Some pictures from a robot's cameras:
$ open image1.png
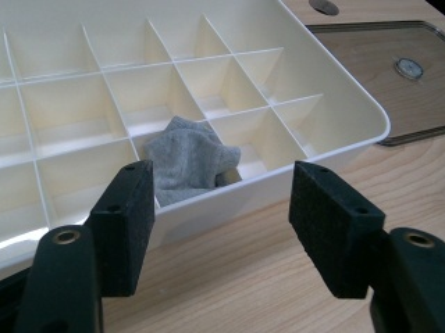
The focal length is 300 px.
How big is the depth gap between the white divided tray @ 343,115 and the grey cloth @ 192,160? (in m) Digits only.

0.06

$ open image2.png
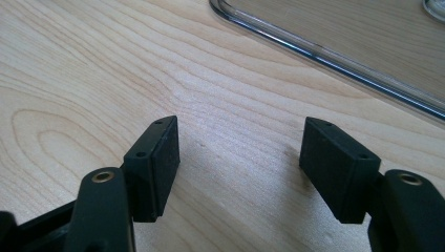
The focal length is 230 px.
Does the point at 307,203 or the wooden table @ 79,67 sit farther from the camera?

wooden table @ 79,67

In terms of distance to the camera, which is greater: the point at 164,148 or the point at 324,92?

point at 324,92

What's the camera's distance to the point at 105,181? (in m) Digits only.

0.06

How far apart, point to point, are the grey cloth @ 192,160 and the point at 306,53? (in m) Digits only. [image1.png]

0.15

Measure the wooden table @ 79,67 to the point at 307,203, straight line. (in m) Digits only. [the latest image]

0.14

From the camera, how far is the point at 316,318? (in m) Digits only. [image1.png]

0.21

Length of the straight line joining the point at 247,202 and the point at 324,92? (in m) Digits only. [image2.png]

0.07

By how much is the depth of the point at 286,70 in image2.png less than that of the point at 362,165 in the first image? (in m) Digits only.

0.17

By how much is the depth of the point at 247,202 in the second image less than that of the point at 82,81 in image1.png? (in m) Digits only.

0.11

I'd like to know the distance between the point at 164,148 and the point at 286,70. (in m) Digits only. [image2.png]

0.09

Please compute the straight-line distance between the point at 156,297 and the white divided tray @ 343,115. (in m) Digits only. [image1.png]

0.20

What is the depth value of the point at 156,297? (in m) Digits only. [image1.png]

0.19

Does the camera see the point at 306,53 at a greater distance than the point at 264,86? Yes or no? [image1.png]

No

